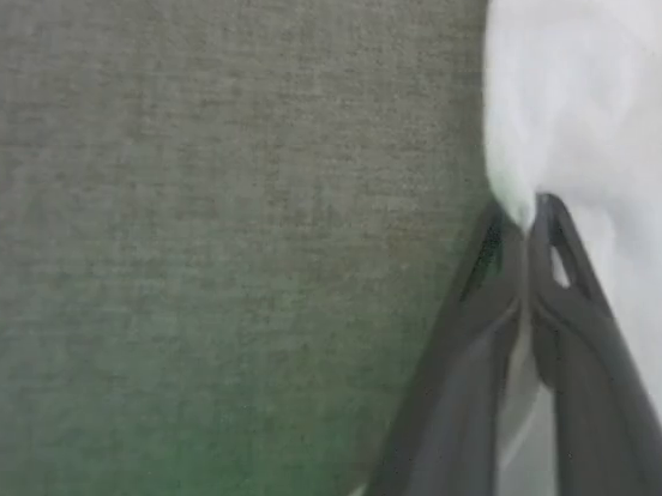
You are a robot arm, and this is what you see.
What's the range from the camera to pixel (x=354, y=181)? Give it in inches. Approximately 4.0in.
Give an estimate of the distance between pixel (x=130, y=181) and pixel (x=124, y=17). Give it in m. Looks like 0.027m.
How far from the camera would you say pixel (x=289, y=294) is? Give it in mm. The depth is 101mm.
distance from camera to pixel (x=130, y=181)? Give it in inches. It's 4.0in away.
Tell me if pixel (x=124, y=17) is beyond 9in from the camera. No
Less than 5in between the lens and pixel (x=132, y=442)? Yes
